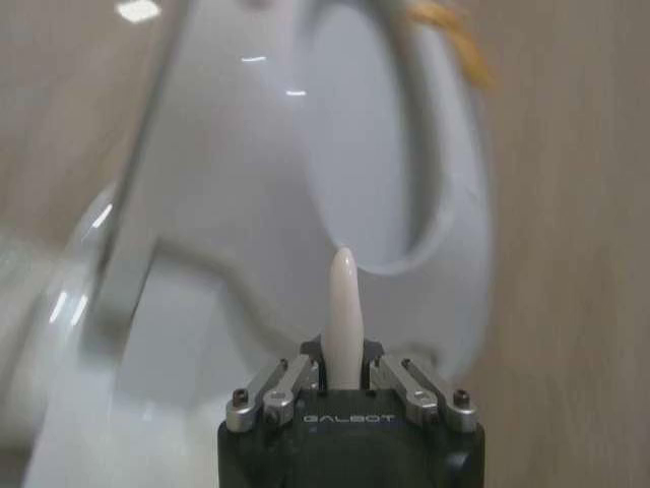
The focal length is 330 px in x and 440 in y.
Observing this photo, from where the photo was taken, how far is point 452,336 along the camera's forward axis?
1.266ft

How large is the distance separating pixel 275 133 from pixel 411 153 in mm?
236

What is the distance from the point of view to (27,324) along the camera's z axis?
21.2 centimetres

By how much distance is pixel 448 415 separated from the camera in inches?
4.66

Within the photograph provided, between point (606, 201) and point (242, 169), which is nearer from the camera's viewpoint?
point (242, 169)

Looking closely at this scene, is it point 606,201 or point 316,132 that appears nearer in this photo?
point 316,132

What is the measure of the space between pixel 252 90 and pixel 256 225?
76 mm

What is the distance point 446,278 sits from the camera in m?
0.366

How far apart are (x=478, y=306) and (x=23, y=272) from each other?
0.437m

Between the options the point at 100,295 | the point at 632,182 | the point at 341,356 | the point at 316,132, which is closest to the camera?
the point at 341,356

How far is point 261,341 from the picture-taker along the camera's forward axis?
0.976ft

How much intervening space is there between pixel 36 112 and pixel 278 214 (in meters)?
0.255

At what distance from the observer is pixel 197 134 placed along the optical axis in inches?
9.13

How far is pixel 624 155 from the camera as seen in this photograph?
52.7 cm

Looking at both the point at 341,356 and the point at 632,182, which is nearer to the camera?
the point at 341,356

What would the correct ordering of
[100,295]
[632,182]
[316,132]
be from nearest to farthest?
[100,295], [316,132], [632,182]

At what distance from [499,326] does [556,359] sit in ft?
0.329

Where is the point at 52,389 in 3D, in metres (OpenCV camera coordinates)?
(-0.178, 0.070, 0.213)

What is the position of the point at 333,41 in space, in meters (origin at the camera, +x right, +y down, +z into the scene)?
(0.007, -0.182, 0.392)

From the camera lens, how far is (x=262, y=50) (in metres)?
0.256

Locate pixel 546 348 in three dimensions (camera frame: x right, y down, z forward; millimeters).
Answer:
(359, 125, 538)

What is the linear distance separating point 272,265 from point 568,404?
0.492 meters

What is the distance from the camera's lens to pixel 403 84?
1.475 ft
